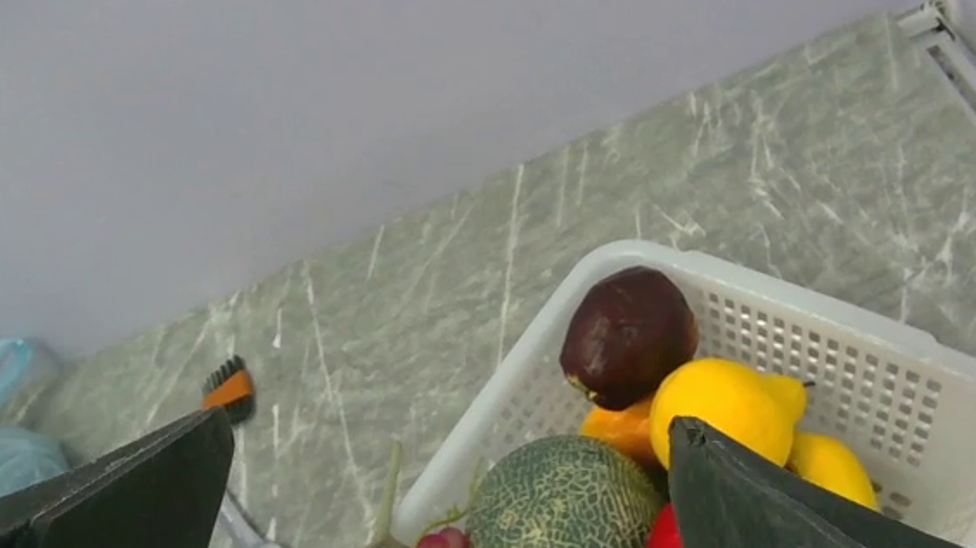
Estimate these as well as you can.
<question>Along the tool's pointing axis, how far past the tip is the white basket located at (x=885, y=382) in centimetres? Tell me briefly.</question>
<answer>15.3 centimeters along the approach axis.</answer>
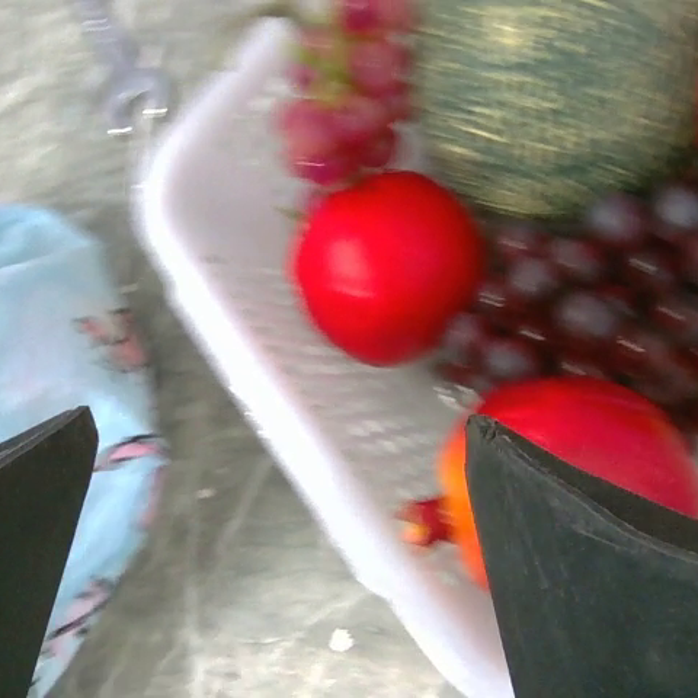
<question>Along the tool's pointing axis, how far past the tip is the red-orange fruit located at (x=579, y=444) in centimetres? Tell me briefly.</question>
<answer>1.1 centimeters along the approach axis.</answer>
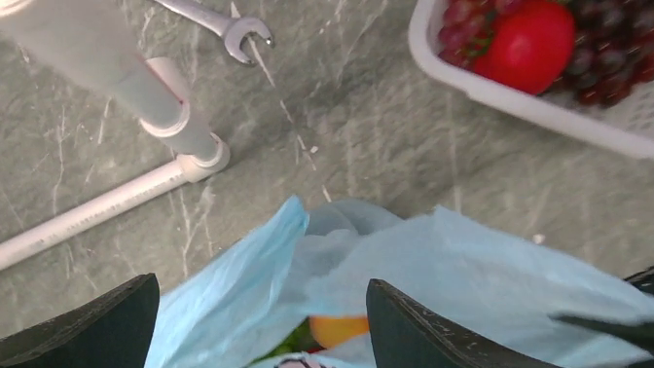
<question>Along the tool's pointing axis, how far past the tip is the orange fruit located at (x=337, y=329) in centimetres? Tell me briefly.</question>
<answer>4.2 centimeters along the approach axis.</answer>
